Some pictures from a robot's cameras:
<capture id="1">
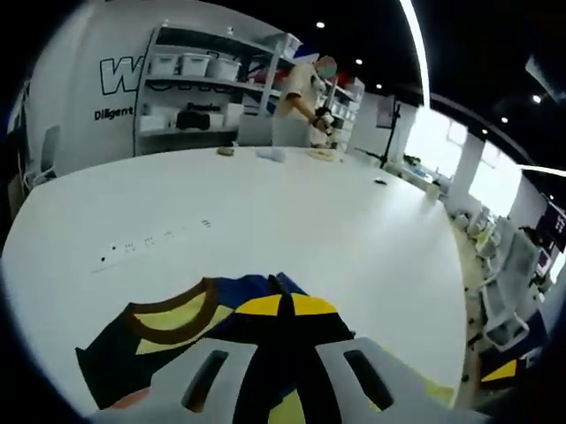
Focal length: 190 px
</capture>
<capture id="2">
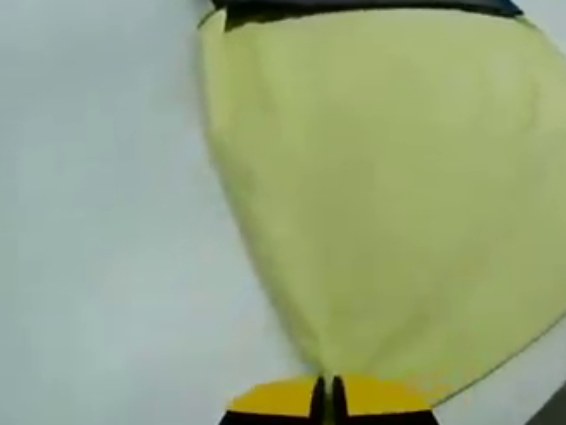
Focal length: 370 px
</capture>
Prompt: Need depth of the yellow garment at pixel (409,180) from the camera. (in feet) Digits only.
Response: 0.5

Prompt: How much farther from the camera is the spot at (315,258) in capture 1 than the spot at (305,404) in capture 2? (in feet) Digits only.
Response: 0.8

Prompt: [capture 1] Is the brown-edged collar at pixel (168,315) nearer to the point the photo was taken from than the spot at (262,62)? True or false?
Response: true

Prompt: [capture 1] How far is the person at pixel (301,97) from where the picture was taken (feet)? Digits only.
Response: 3.8

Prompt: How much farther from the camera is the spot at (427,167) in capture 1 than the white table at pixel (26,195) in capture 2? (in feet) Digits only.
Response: 13.2

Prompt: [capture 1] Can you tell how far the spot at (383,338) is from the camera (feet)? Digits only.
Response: 0.7

